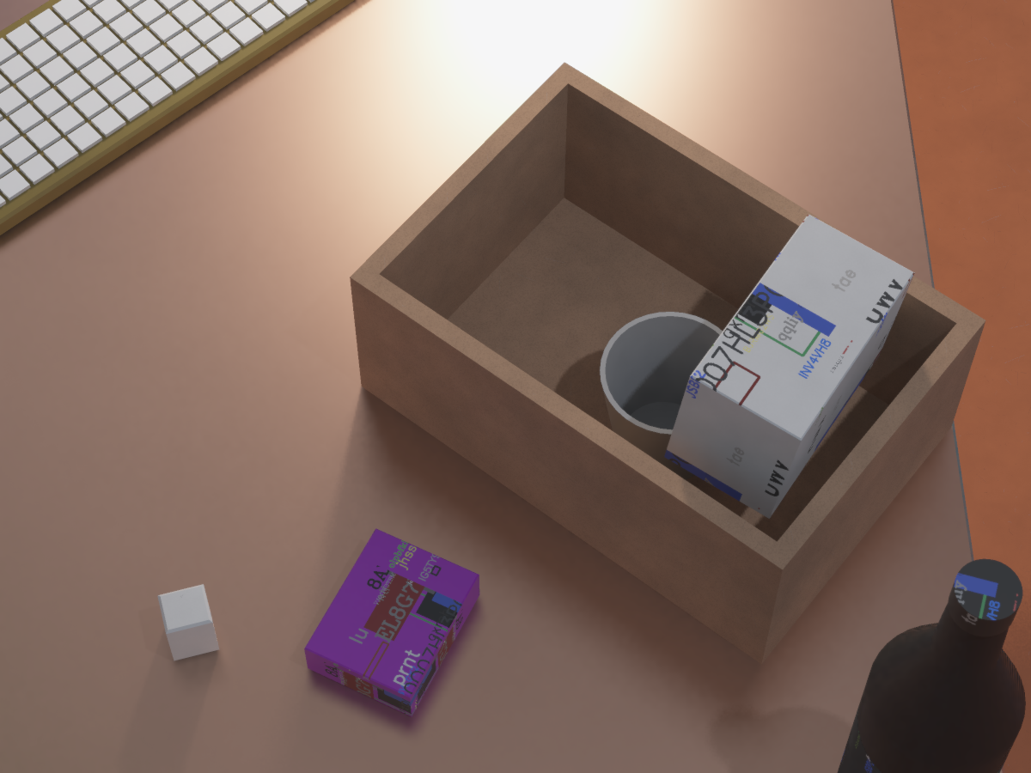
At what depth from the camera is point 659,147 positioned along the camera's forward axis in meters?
1.378

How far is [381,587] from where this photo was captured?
1.321m

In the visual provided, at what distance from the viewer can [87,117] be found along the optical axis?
1511 mm

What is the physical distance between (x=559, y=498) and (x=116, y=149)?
39.2 cm

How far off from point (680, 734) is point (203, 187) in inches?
18.91

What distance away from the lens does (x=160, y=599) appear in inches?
51.39

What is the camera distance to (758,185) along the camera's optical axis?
4.445 ft

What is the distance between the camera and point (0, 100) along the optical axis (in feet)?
4.974

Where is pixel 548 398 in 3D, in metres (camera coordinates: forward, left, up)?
(1.279, -0.018, -0.007)

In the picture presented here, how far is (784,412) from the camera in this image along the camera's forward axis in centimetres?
121.7

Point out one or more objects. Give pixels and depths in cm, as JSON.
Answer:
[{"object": "box", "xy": [393, 622], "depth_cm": 131.0}]

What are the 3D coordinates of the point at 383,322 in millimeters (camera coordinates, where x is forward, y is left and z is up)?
(1335, 76, 37)

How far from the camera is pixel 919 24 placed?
7.795 ft

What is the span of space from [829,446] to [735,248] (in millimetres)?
132

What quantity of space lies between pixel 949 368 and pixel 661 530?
0.185 meters

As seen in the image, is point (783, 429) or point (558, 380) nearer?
point (783, 429)

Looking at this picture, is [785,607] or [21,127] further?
[21,127]

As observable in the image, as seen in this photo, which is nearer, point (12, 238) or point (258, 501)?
point (258, 501)
